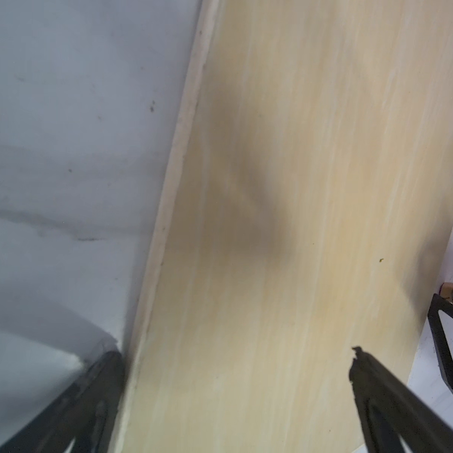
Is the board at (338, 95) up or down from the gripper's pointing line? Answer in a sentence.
Go up.

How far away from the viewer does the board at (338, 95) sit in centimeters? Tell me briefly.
Maybe 12.4cm.

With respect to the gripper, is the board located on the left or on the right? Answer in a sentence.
The answer is right.

